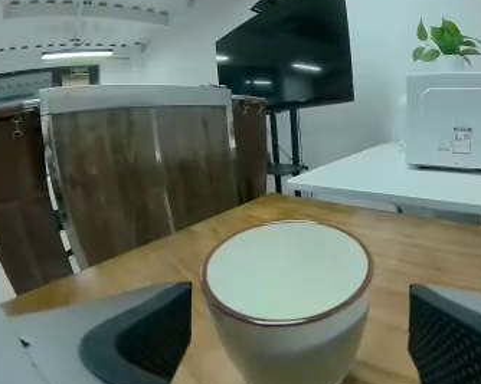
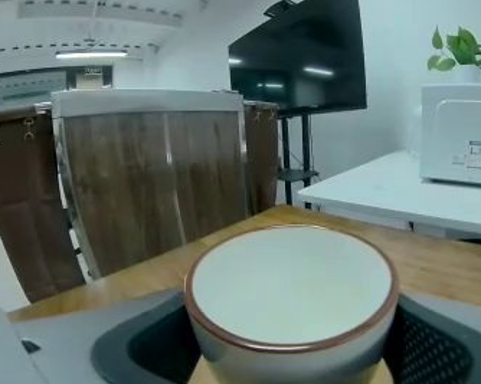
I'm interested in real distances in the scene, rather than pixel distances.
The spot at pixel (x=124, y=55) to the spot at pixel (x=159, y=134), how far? About 148.1 inches.
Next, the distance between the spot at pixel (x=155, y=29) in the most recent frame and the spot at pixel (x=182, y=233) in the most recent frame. About 160.3 inches.
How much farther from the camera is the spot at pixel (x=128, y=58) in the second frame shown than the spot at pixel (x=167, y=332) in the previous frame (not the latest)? 156.2 inches.
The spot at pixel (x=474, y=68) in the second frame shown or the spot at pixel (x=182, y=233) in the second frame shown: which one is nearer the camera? The spot at pixel (x=474, y=68) in the second frame shown.
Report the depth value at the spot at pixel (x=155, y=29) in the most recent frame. About 130.7 inches.
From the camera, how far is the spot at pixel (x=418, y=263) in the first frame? About 7.0 inches.
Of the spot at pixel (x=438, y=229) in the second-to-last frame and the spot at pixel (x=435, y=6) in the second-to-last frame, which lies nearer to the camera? The spot at pixel (x=438, y=229) in the second-to-last frame.
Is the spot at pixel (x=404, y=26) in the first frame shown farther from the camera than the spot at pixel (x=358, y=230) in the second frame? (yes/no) Yes.
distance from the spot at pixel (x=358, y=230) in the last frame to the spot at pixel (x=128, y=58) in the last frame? About 209.6 inches.
